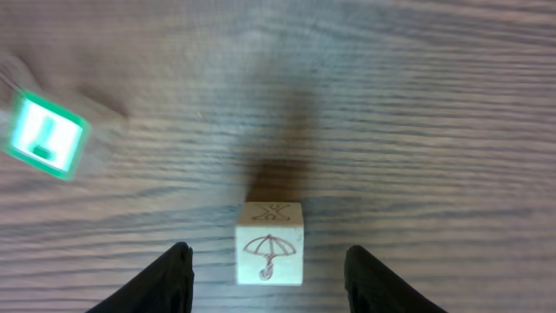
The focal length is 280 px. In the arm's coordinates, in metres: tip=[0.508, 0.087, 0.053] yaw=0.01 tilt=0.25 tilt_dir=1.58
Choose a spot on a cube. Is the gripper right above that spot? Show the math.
Cube: at (269, 227)
Going straight down, the gripper lands at: (275, 221)
Offset right in the picture ≈ -0.002 m
Offset up in the picture ≈ -0.002 m
Picture right, in the arm's axes = (cos(yaw), sin(yaw)) = (cos(0.01), sin(0.01)) = (1.000, 0.010)
Picture up, in the arm's axes = (-sin(yaw), cos(yaw)) = (-0.010, 1.000)
Move = offset right × picture right + offset up × picture up = -0.002 × (1.000, 0.010) + (-0.002) × (-0.010, 1.000) = (-0.002, -0.002) m
New position = tip + move = (0.508, 0.087) + (-0.002, -0.002) = (0.506, 0.085) m
Length of the move = √((-0.002)² + (-0.002)²) = 0.003 m
Lined up (within 0.02 m)? 0.003 < 0.02, so yes
